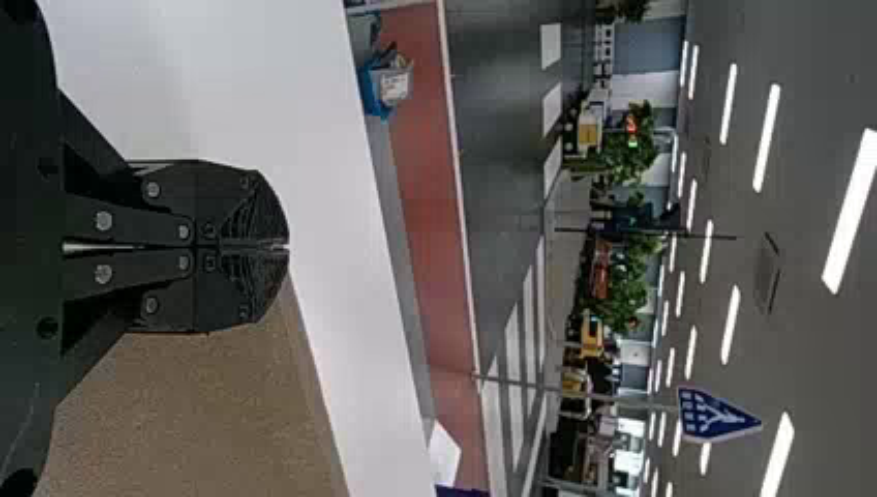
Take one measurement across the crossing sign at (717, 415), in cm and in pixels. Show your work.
Real size ≈ 45.8 cm
Edges: (681, 415), (751, 415)
Apparent size = 751 − 681 = 70 px
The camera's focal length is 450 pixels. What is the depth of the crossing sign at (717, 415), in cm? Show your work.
Depth = focal length × real size ÷ apparent size = 450 × 45.8 ÷ 70 = 294.4 cm
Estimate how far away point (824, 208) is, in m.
3.808
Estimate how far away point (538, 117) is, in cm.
608.8
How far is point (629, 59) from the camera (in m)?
13.525
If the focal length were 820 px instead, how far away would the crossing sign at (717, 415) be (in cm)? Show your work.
Depth = focal length × real size ÷ apparent size = 820 × 45.8 ÷ 70 = 536.5 cm
